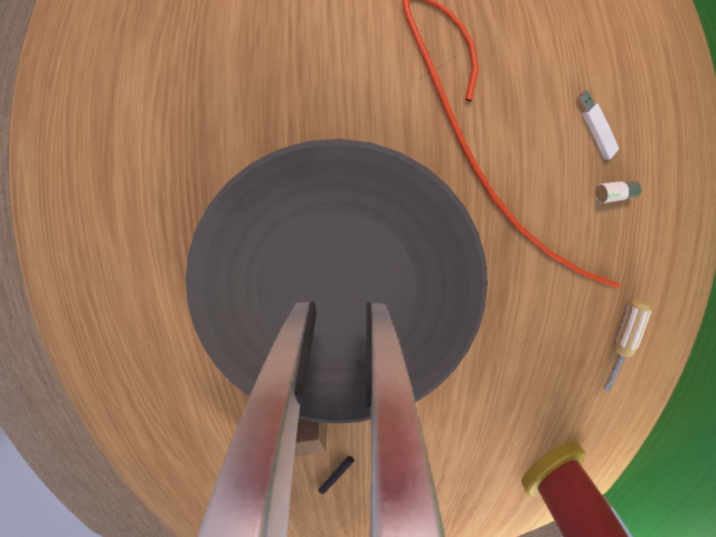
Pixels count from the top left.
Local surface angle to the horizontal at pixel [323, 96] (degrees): 0
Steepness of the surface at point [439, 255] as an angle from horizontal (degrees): 33
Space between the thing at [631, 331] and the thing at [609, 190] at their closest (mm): 95
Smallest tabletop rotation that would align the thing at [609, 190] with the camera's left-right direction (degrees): 12
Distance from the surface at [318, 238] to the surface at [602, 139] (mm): 211
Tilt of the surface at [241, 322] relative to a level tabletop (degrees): 30
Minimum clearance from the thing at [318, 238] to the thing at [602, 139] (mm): 131
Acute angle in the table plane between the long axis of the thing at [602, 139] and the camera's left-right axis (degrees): 49
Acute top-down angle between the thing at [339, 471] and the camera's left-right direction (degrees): 63
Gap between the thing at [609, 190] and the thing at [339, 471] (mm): 280
